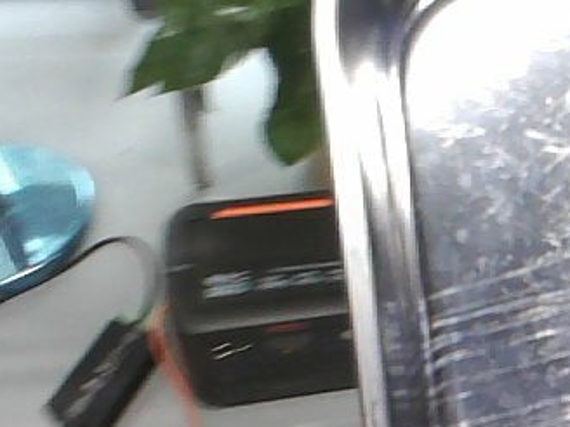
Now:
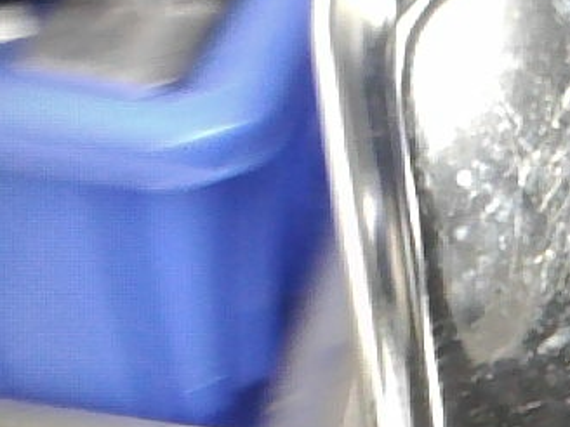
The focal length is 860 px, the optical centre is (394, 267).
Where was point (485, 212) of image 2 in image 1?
[487, 214]
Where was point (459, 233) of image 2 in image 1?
[460, 235]
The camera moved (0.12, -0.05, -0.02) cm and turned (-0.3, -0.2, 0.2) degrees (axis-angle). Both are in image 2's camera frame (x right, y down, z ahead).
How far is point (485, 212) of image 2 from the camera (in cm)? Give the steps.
Same point in image 1: (487, 214)
Lens distortion: small
Without the rotation = (487, 214) rotated by (0.3, 0.2, -0.2) degrees = (490, 209)
Disparity in x = 490 - 485 = 5 px, too small to triangulate
Estimated depth ≈ 13.7 cm
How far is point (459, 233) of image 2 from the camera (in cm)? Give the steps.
Same point in image 1: (460, 235)
Lens distortion: small
Without the rotation = (460, 235) rotated by (0.3, 0.2, -0.2) degrees = (463, 230)
Disparity in x = 463 - 459 = 4 px, too small to triangulate
Estimated depth ≈ 13.6 cm
